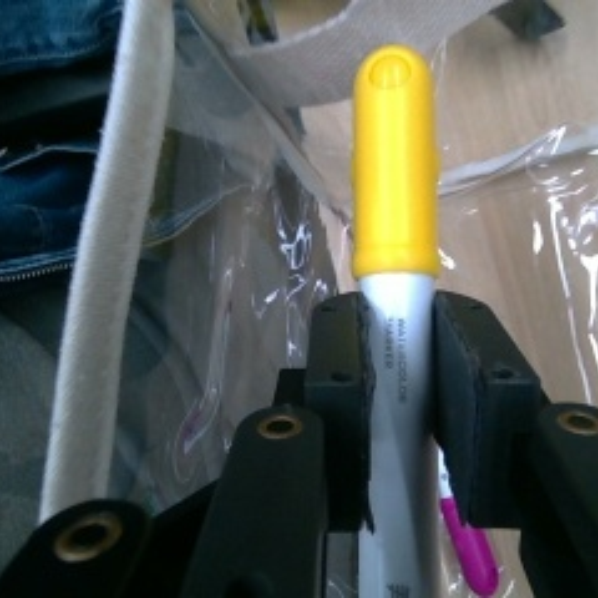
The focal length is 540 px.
Q1. To protect a centred gripper from the magenta marker at [469, 556], on which side should a bumper pad go, left or right?
A. left
B. right
A1. B

Q2. Does dragging the yellow-capped marker at [397, 155] rightward take it away from the middle of the image?
A. no
B. yes
A2. B

Q3. Cropping slivers off the image's upper edge, which object is lost sooner, the yellow-capped marker at [397, 155] or the magenta marker at [469, 556]?
A. the yellow-capped marker
B. the magenta marker
A3. A

Q4. If this photo were printed across a two-page spread, which page would the magenta marker at [469, 556] be on, left or right?
A. left
B. right
A4. B

Q5. Sorting the yellow-capped marker at [397, 155] and the magenta marker at [469, 556] by pixel row counted from the top, largest first, which ends up first in the list: the magenta marker at [469, 556] or the yellow-capped marker at [397, 155]?
A. the yellow-capped marker
B. the magenta marker
A5. B

